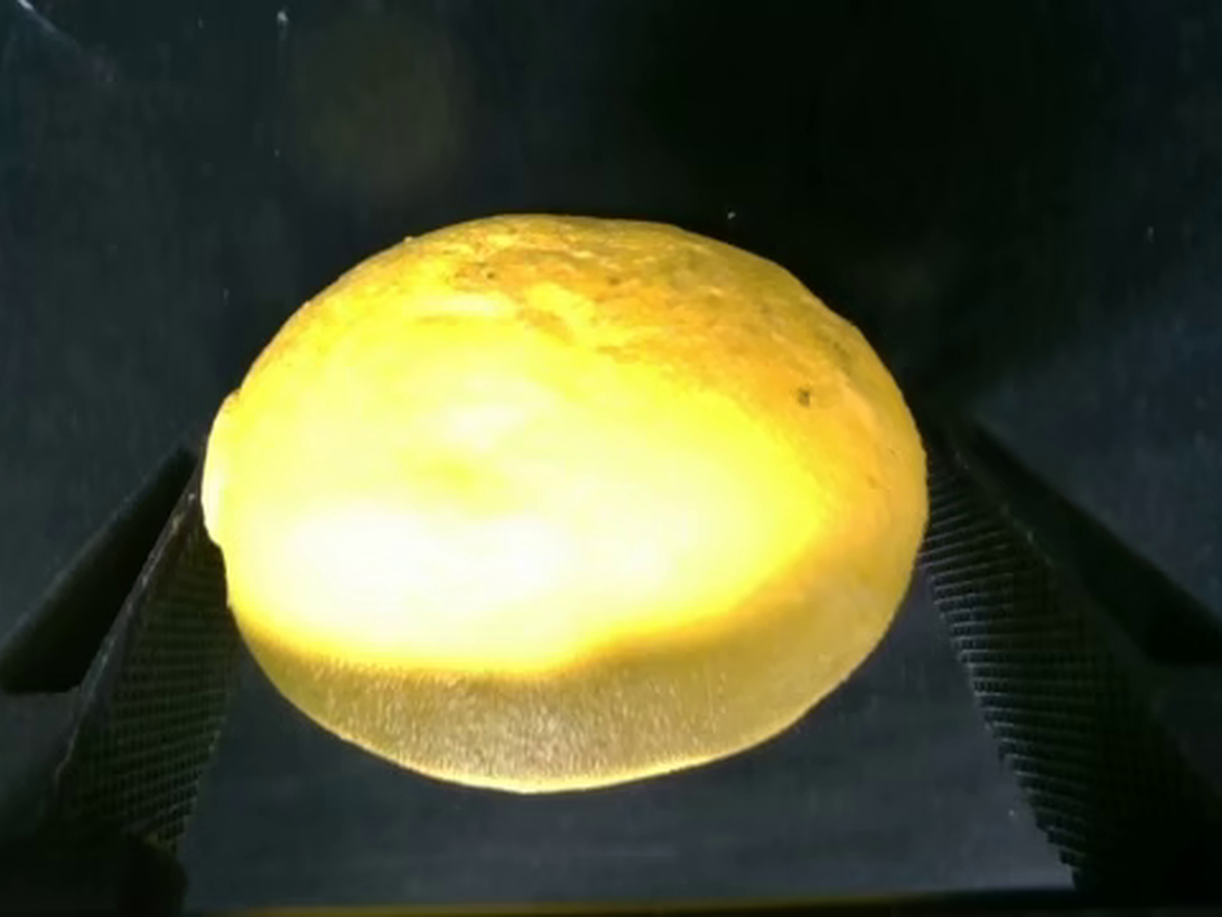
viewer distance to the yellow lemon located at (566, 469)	71 millimetres
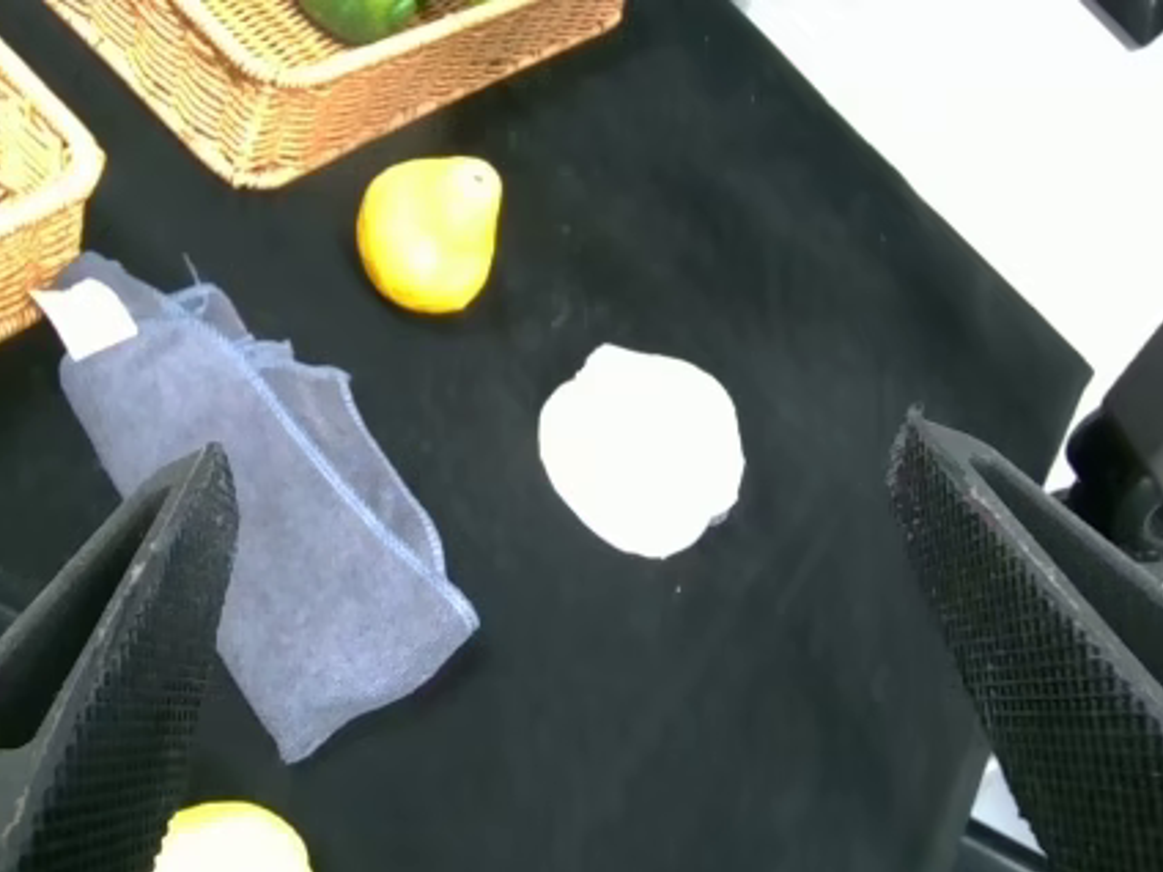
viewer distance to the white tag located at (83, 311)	331 millimetres
